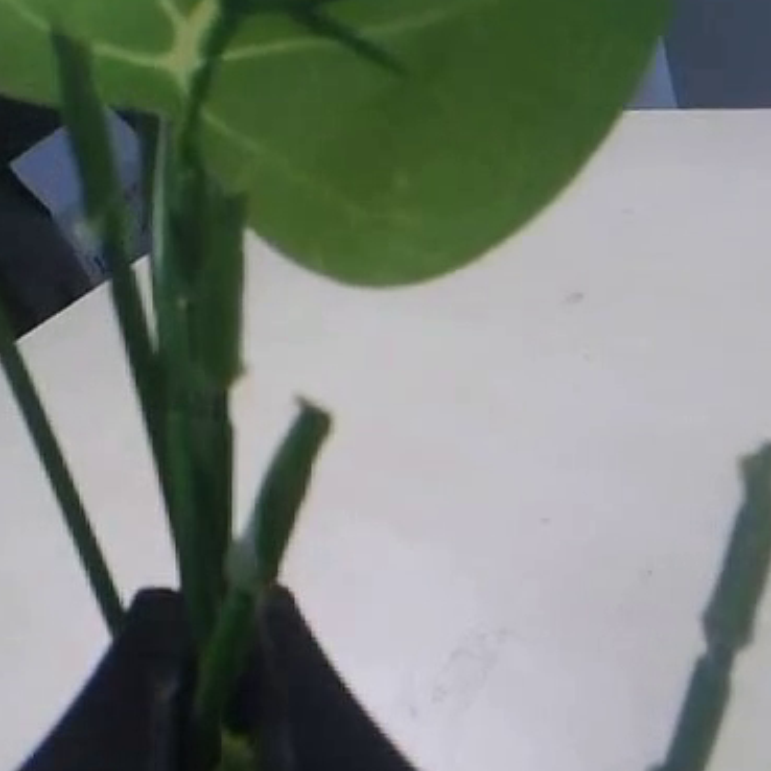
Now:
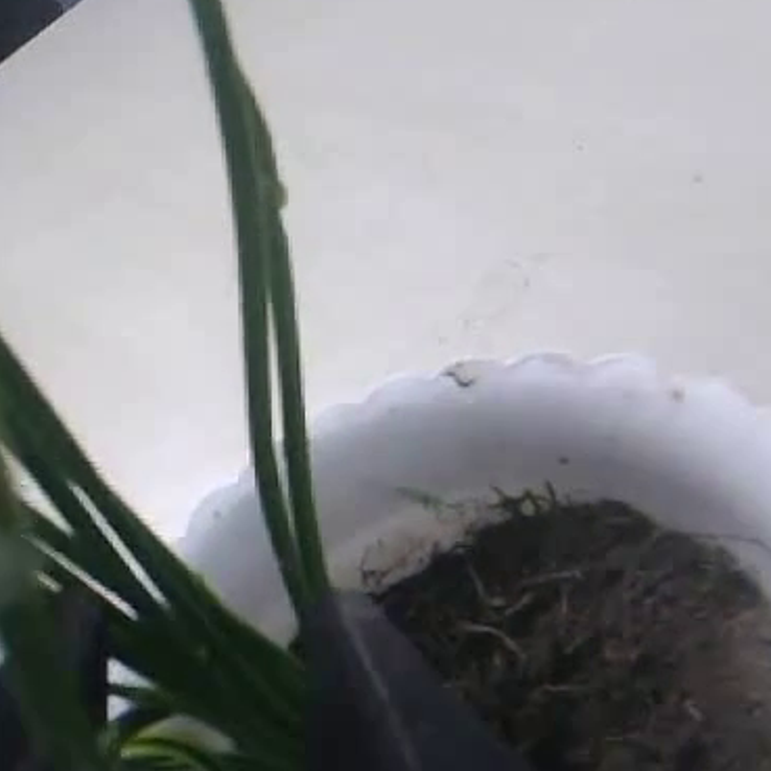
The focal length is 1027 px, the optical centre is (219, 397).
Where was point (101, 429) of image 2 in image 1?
hidden
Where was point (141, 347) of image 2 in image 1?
hidden
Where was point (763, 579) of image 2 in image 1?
out of view
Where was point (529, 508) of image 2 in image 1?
out of view
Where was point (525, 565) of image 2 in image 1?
out of view
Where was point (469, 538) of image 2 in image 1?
out of view
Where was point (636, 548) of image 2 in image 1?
out of view
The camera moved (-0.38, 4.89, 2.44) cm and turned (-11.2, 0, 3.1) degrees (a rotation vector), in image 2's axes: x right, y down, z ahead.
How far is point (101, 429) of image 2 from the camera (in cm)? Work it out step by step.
In image 1: hidden, so can't triangulate
Estimated depth ≈ 37.7 cm
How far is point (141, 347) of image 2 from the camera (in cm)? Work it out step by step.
In image 1: hidden, so can't triangulate
Estimated depth ≈ 39.9 cm
